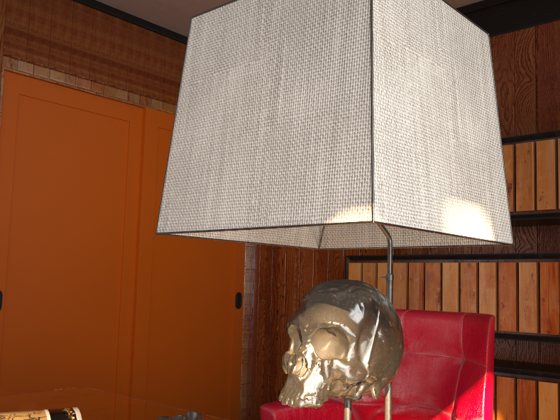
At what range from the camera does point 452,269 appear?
2999 millimetres

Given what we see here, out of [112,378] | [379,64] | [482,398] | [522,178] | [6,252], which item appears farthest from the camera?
[112,378]

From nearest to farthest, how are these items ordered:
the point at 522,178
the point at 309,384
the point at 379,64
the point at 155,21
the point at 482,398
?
the point at 379,64 → the point at 309,384 → the point at 482,398 → the point at 522,178 → the point at 155,21

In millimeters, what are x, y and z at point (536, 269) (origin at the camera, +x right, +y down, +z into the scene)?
(1127, 264, 2730)

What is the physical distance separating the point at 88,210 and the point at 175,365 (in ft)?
3.59

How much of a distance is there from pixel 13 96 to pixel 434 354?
241cm

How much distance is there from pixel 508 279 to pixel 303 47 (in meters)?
2.43

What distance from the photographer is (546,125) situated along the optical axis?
3088mm

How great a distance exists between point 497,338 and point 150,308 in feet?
6.51

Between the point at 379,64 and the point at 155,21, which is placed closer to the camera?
the point at 379,64

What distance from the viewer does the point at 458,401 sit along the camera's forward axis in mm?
2002

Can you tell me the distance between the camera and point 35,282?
3267 millimetres

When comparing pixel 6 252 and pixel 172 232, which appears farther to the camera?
pixel 6 252

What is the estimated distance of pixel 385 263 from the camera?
10.7ft

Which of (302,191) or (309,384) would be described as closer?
(302,191)

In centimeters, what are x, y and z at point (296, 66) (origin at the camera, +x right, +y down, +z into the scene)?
(2, -15, 66)

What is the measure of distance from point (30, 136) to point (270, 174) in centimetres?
296

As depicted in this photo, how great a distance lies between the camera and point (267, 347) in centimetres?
418

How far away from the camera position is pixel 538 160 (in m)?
2.78

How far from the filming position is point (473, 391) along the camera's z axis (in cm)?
193

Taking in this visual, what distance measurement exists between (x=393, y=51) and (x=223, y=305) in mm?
3674

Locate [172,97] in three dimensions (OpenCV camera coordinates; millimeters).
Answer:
(-662, -695, 3936)

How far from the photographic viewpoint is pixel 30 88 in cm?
331
